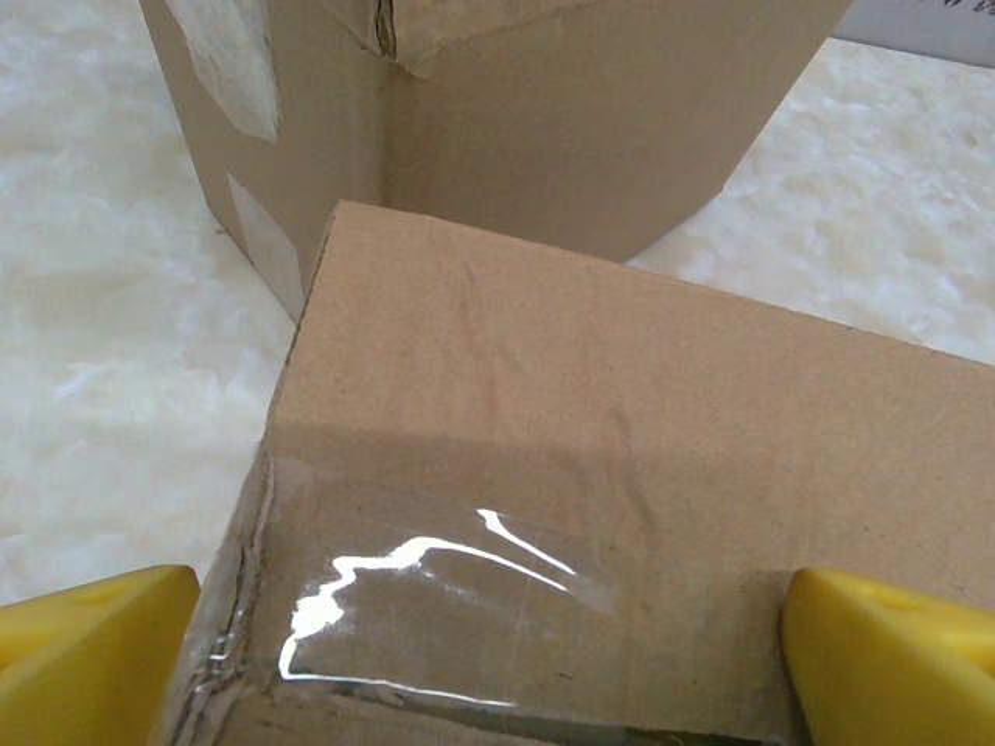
1. In this gripper-camera shot, is the box at pixel (579, 125) positioned within 7.6 centimetres of the fingertips, measured point to point?
A: No
B: Yes
A
2. gripper right or left of the tape at pixel (226, 31)?
A: left
B: right
B
